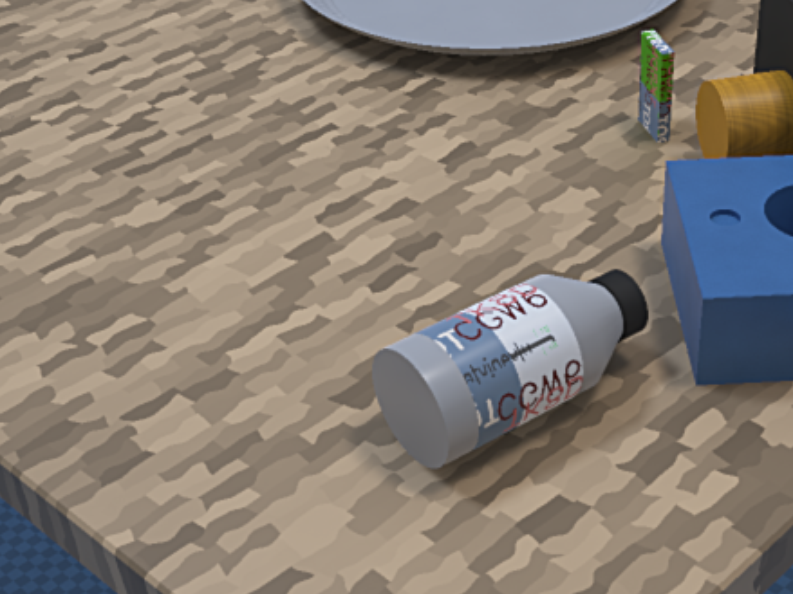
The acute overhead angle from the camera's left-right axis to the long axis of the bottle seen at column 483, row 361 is 35 deg.
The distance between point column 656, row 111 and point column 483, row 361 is 10.6 in.
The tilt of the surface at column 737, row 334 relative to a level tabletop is 90 deg.
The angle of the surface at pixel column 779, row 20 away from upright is 0 deg.
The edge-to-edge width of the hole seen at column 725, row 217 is 0.5 in.
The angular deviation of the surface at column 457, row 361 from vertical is 63 deg.
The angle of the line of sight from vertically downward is 54 deg.
